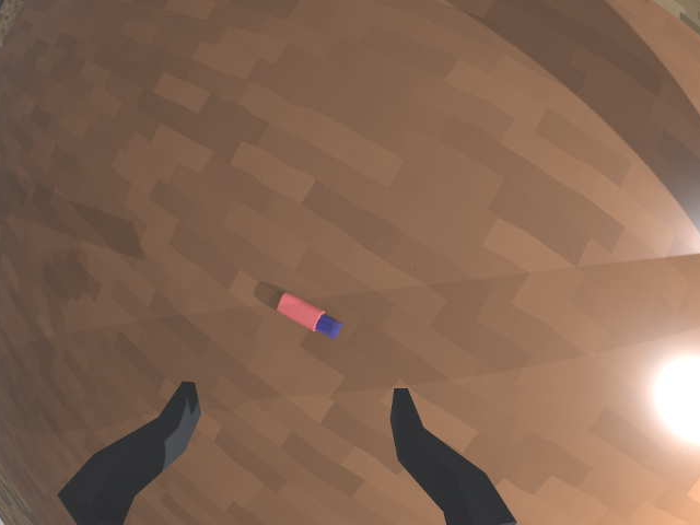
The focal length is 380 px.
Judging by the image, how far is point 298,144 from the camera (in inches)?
10.71

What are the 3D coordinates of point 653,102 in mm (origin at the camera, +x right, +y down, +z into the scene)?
(231, -120, 203)

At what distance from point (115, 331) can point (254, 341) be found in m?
0.167

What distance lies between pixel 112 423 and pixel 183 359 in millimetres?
152

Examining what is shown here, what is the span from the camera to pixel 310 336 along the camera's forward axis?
27.2cm

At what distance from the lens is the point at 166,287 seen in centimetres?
30.5

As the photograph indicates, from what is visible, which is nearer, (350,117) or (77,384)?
(350,117)

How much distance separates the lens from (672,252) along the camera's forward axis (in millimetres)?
204

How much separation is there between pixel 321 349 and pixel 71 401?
349 mm

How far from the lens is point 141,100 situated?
314 millimetres

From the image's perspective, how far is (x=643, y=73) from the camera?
203 mm

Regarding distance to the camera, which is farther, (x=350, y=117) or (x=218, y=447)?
(x=218, y=447)

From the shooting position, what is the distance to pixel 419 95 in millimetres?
249

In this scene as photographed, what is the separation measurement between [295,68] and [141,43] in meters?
0.205

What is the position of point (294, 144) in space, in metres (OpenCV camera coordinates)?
(-0.041, -0.089, 0.273)

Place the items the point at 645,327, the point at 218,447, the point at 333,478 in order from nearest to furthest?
1. the point at 645,327
2. the point at 333,478
3. the point at 218,447

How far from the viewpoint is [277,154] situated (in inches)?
10.88
